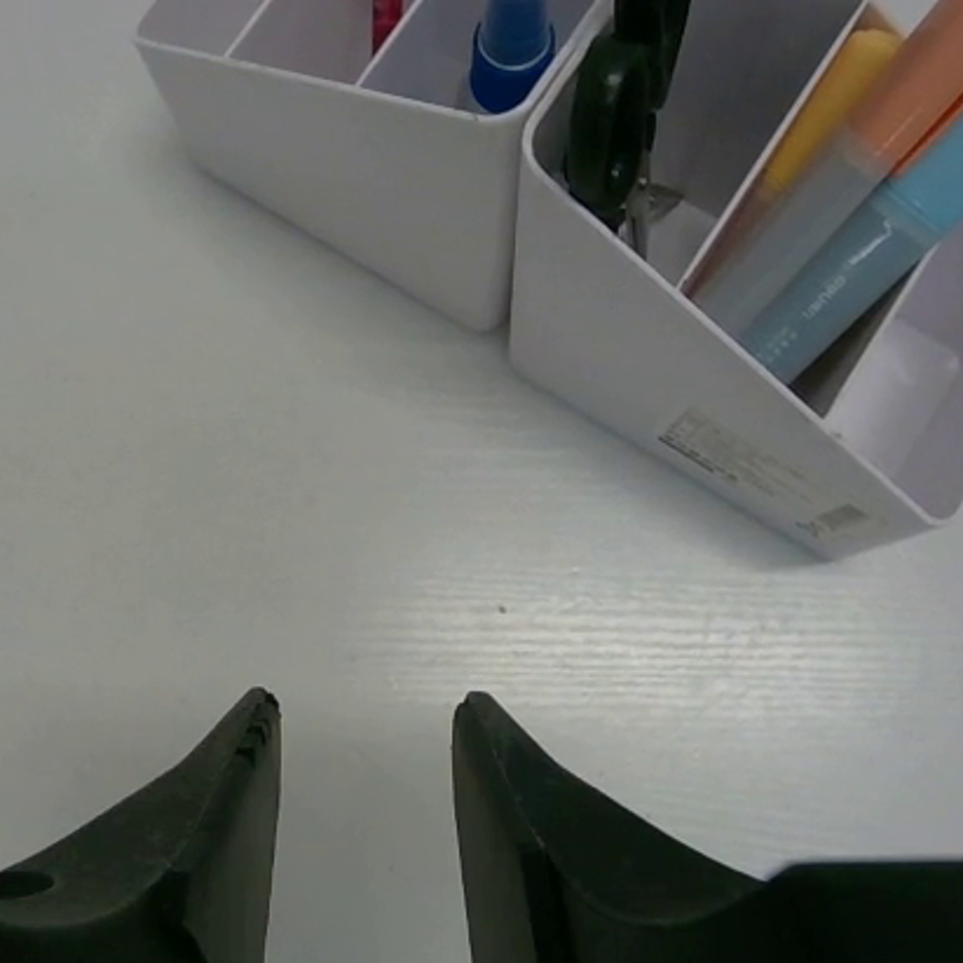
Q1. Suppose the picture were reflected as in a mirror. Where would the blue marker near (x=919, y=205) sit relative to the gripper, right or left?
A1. left

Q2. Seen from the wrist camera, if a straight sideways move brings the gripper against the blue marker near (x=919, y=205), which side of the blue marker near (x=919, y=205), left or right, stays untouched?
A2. right

